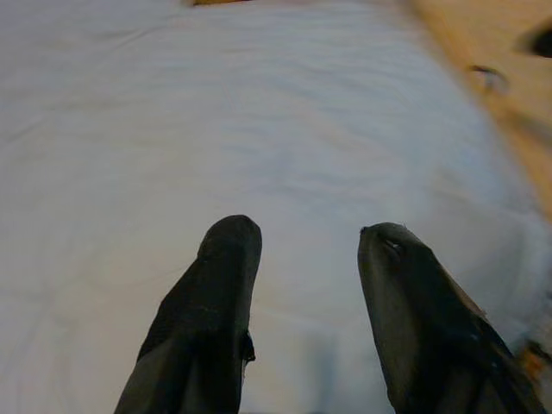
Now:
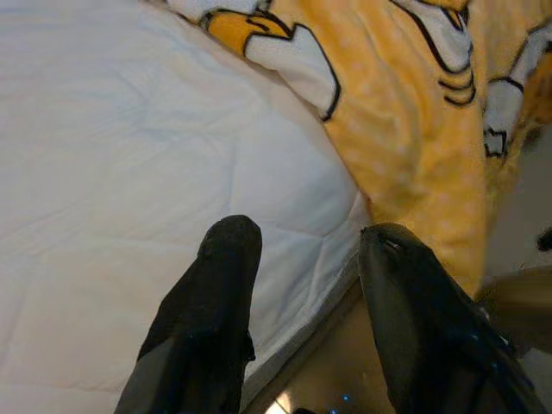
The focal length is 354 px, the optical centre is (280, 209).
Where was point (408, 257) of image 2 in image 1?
on the gripper
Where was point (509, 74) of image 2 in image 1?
out of view
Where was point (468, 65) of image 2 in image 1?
out of view
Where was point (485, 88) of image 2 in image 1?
out of view
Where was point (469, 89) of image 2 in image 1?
out of view
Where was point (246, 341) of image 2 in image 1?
on the gripper
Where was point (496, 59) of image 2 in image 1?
out of view
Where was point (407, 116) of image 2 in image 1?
out of view
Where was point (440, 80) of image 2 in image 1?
out of view
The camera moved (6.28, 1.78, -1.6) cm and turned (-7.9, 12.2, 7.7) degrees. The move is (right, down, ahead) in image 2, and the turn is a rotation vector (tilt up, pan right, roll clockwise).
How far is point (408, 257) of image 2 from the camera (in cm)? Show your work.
Same point in image 1: it moves with the camera, so can't triangulate
Depth by eye ~ 7.7 cm
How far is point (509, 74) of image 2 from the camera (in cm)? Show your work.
Same point in image 1: out of view, so can't triangulate
Depth by eye ~ 41.9 cm
